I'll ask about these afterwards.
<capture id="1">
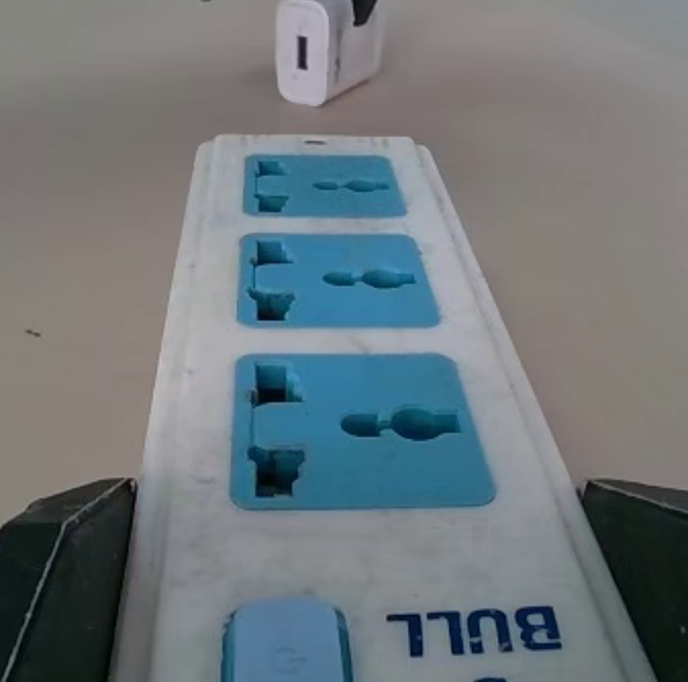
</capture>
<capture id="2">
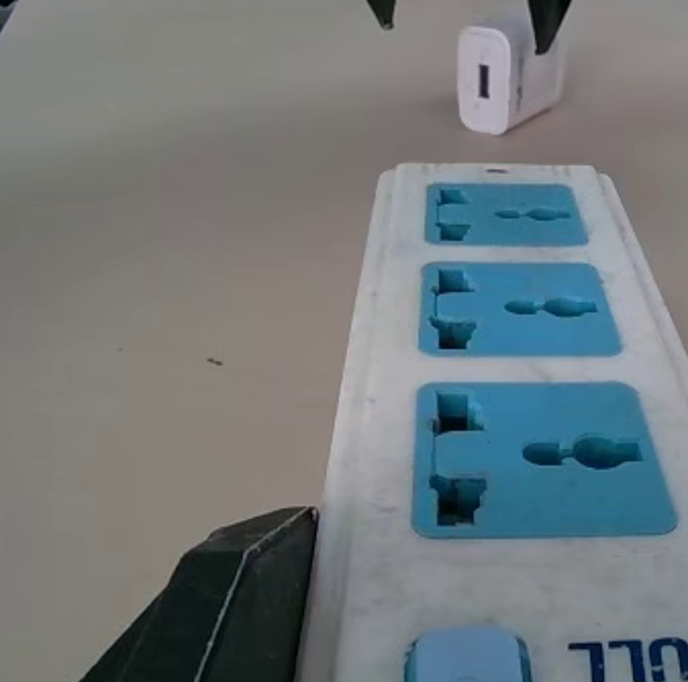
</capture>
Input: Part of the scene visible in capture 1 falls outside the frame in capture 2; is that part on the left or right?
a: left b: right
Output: b
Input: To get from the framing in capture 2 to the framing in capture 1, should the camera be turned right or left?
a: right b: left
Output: a
